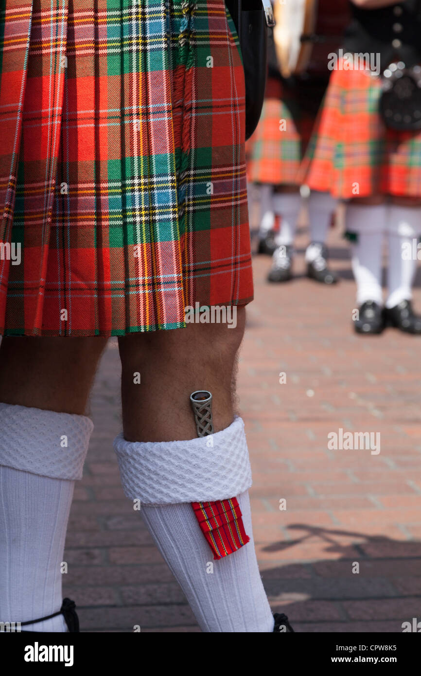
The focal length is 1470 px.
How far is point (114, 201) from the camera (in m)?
1.450
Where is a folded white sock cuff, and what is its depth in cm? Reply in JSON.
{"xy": [185, 467], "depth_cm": 150.5}
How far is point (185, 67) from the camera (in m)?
1.450
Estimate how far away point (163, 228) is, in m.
1.448
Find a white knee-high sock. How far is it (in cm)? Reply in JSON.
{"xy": [183, 531], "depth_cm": 151.8}
